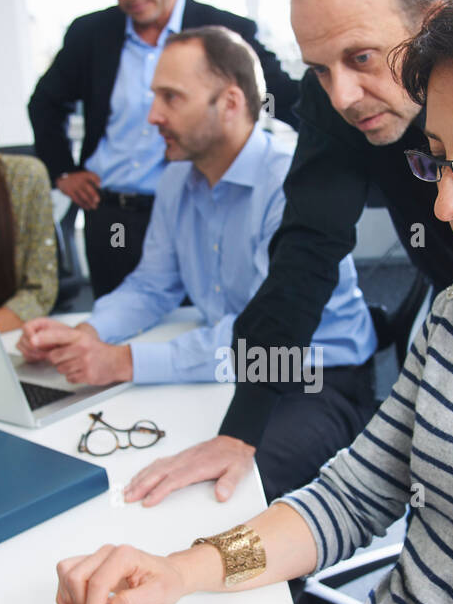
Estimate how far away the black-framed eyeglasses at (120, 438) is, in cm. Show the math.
Endpoints: (88, 423), (164, 437)
True size ≈ 13.1 cm
Size in pixels = √((164 - 88)² + (437 - 423)²) = 77 px
Focal length ≈ 810 px
Distance = focal length · true size / size in pixels = 810 · 13.1 / 77 = 137.8 cm
